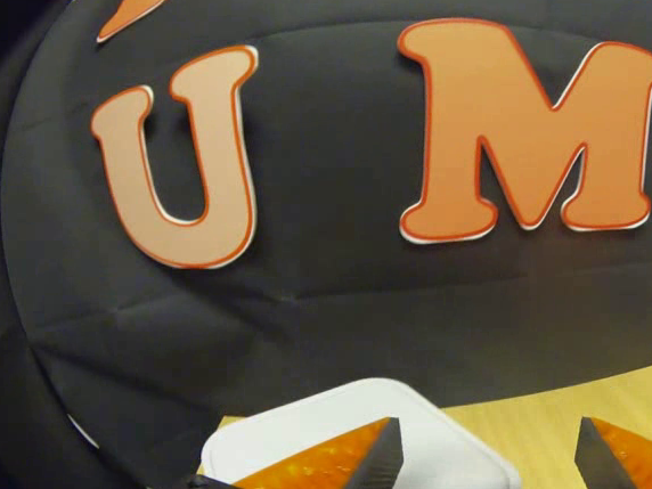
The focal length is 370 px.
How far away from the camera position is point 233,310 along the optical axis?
522 mm

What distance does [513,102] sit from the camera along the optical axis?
346 mm

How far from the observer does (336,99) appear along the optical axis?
0.378 metres

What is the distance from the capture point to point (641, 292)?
414 millimetres

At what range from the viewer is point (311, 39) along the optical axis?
0.353 m

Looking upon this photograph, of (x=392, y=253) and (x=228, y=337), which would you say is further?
(x=228, y=337)

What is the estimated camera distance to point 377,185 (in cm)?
41.5

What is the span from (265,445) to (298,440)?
0.030 meters

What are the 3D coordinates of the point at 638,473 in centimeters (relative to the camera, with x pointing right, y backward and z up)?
(8.4, -5.7, -8.0)

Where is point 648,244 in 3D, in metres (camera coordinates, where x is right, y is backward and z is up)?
(0.462, -0.380, 0.011)

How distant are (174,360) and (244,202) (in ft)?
1.126

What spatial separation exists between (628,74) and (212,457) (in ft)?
2.134

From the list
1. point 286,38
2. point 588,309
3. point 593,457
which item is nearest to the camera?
point 593,457

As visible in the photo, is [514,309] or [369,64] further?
[514,309]

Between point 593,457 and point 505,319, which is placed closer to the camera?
point 593,457

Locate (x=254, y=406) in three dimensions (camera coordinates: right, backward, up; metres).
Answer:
(-0.157, -0.607, -0.317)

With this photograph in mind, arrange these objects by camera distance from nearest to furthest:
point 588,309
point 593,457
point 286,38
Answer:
point 593,457 < point 286,38 < point 588,309

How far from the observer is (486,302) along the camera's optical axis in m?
0.459

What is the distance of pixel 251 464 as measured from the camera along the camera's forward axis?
0.251 m

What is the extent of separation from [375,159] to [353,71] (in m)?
0.118

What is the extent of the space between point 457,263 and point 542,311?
0.548ft

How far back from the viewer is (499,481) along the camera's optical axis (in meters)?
0.176

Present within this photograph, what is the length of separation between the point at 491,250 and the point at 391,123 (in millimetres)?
220
